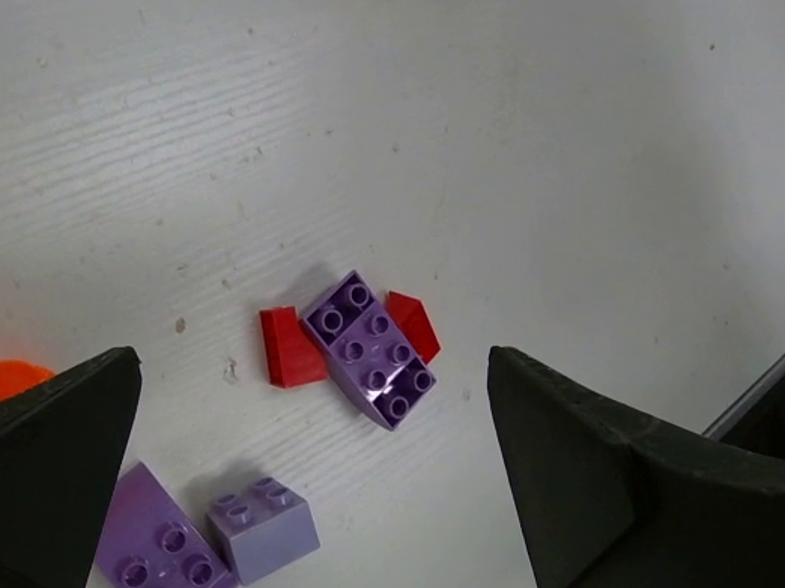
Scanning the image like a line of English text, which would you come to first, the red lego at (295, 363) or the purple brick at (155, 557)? the purple brick
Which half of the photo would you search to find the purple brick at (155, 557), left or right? left
